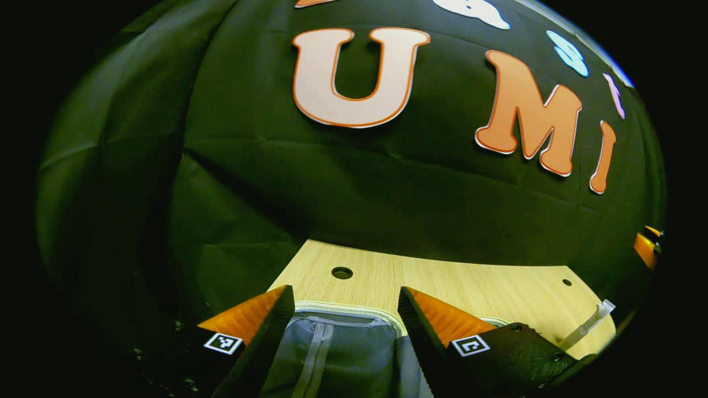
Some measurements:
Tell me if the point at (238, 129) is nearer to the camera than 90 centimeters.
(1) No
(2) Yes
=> (2)
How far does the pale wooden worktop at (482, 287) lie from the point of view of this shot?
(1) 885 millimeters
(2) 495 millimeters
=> (2)
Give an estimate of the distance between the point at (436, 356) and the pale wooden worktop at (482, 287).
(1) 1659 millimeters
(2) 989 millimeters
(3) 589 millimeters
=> (3)
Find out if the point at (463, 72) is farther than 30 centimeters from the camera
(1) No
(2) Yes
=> (2)
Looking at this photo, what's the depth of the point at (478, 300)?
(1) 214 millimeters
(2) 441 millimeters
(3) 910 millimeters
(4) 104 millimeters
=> (2)
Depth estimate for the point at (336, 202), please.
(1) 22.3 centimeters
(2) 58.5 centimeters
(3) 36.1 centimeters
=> (2)
